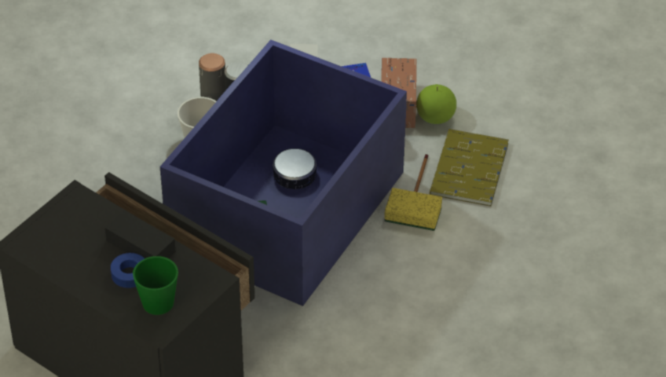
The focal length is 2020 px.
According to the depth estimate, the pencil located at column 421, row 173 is 13.0 ft from the camera.
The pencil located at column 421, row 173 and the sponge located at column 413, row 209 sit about 0.4 ft from each other.
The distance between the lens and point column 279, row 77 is 13.0 ft.
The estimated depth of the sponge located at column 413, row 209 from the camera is 12.7 ft.
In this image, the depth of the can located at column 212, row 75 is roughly 13.1 ft.
